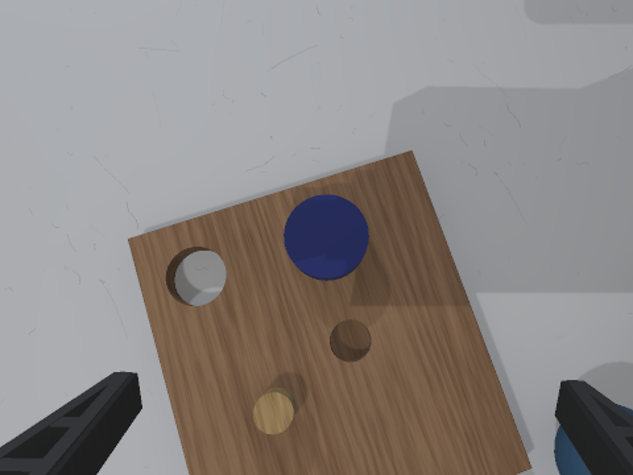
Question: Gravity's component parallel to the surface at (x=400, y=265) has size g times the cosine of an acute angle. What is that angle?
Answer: 90°.

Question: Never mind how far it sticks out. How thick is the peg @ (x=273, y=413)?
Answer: 16 mm.

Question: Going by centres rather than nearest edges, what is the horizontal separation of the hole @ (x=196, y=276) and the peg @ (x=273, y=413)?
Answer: 66 mm.

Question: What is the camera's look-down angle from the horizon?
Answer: 80°.

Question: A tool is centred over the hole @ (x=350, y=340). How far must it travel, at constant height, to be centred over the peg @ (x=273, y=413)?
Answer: 41 mm.

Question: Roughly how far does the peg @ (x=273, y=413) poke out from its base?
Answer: 12 mm.

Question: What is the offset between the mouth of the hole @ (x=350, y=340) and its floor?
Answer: 9 mm.

